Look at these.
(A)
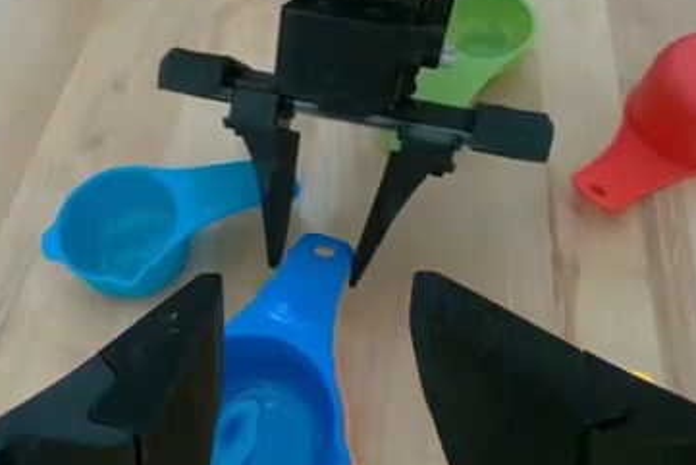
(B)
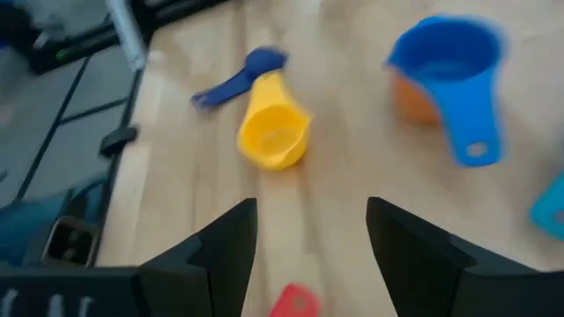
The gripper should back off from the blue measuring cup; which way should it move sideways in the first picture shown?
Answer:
Right
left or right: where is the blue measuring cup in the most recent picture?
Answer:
Right
